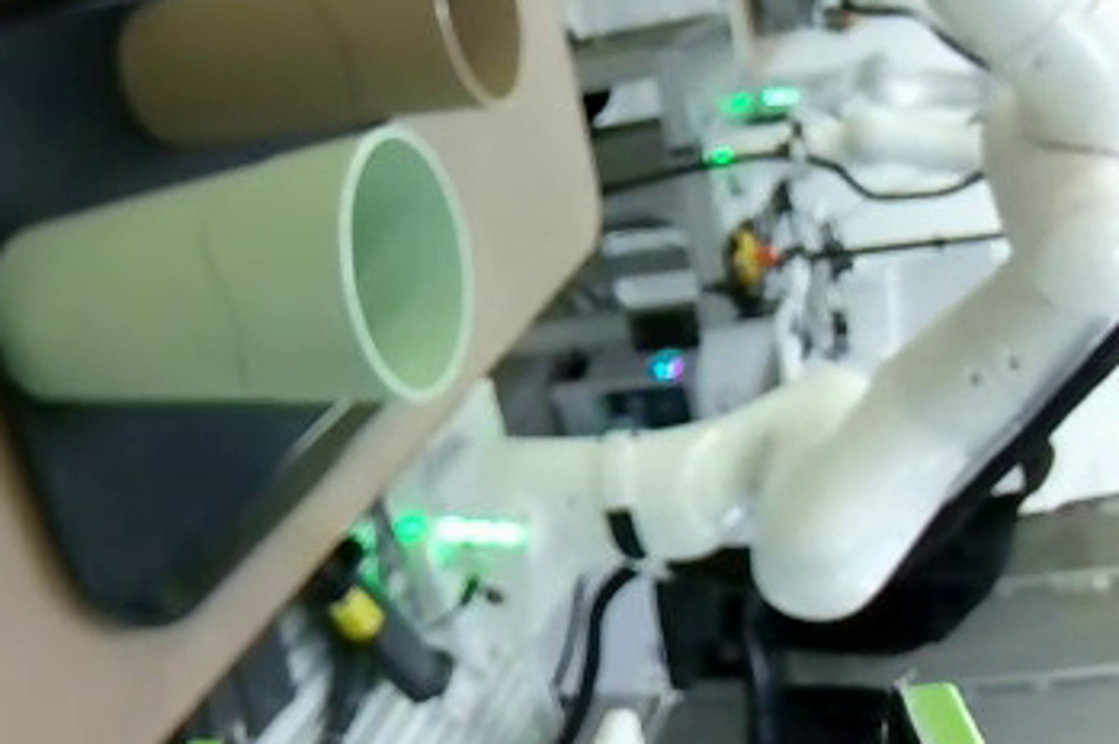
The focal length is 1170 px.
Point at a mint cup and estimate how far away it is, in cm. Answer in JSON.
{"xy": [302, 277], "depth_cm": 32.9}
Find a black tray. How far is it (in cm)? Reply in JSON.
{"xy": [152, 492], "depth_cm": 47.5}
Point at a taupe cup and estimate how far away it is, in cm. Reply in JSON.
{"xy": [383, 20], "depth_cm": 41.4}
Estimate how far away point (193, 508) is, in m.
0.500
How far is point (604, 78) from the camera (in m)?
2.660
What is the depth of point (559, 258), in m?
0.968
